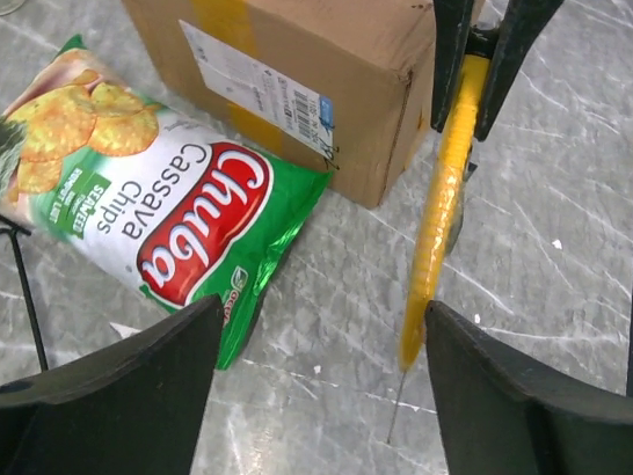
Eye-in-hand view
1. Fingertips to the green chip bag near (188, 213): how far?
Roughly 208 mm
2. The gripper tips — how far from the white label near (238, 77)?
Roughly 257 mm
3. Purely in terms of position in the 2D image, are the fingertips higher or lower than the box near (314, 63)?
Lower
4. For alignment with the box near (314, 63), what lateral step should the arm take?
Left: 12 mm
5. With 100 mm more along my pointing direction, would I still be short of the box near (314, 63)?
Yes
